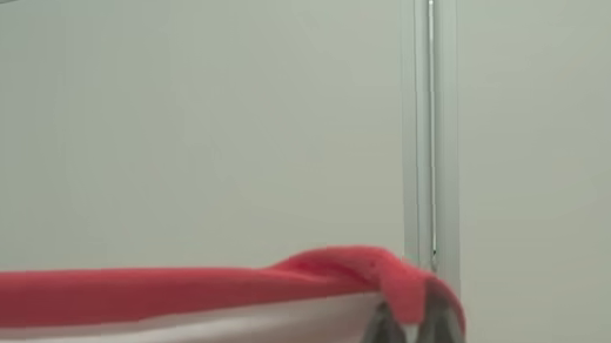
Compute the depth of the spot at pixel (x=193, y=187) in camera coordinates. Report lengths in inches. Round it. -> The spot at pixel (x=193, y=187) sits 34 in from the camera.
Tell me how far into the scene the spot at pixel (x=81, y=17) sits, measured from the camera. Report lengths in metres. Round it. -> The spot at pixel (x=81, y=17) lies at roughly 0.99 m from the camera.
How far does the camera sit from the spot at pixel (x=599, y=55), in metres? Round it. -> Looking through the camera, the spot at pixel (x=599, y=55) is about 0.65 m away.
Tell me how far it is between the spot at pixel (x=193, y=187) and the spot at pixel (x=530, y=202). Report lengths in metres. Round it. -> Between the spot at pixel (x=193, y=187) and the spot at pixel (x=530, y=202), the distance is 0.47 m.
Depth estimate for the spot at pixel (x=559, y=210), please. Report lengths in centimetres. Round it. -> In this image, the depth of the spot at pixel (x=559, y=210) is roughly 65 cm.
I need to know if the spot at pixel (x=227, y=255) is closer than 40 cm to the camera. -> no
